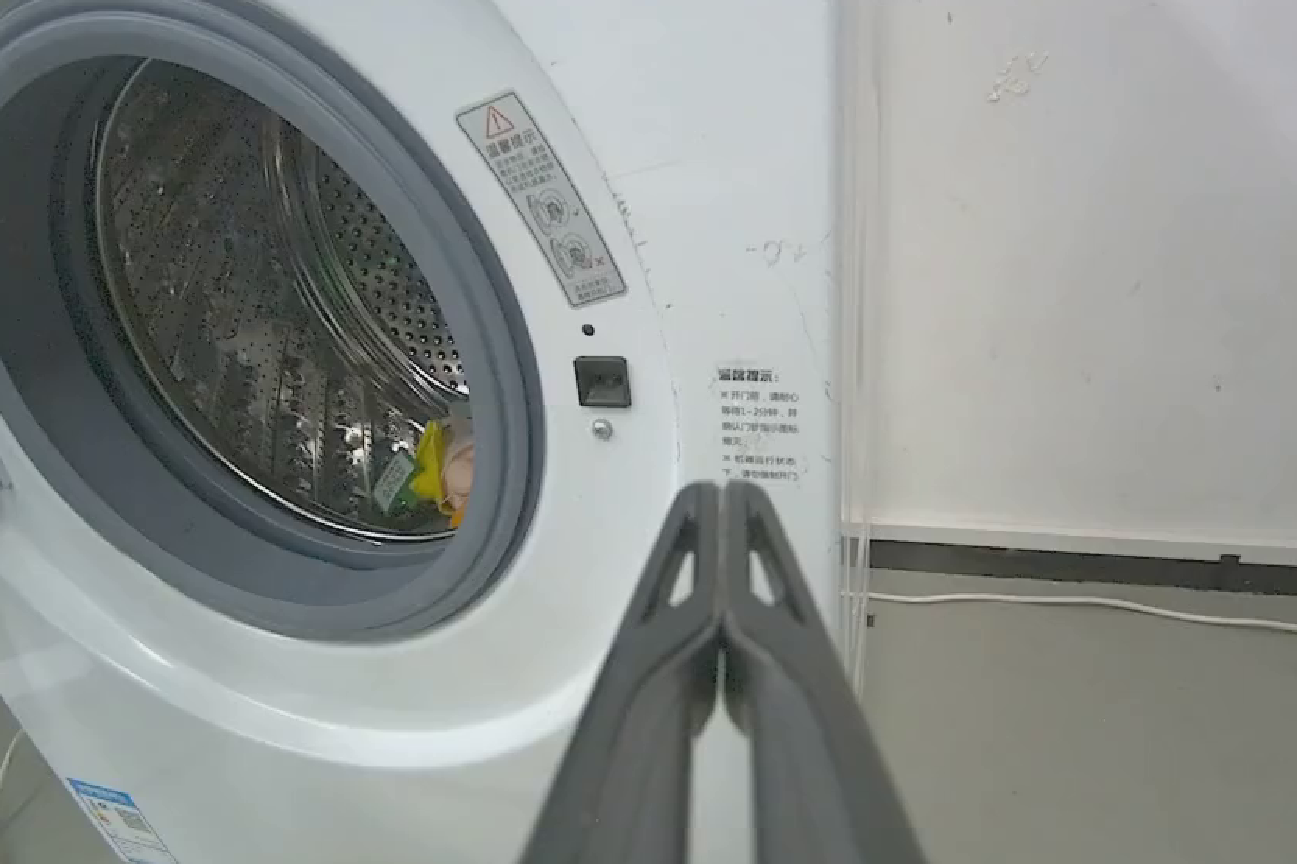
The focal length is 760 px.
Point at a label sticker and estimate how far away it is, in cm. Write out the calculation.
Position in the image: (495, 122)
Edges: (485, 103), (604, 297)
Span in pixels = sqrt((604 - 485)^2 + (297 - 103)^2) = 228 px
Physical span ≈ 8.0 cm
Distance = focal length * physical span / span in pixels = 760 * 8.0 / 228 = 26.7 cm
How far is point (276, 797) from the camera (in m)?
0.506
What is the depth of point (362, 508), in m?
0.617
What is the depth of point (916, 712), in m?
0.739
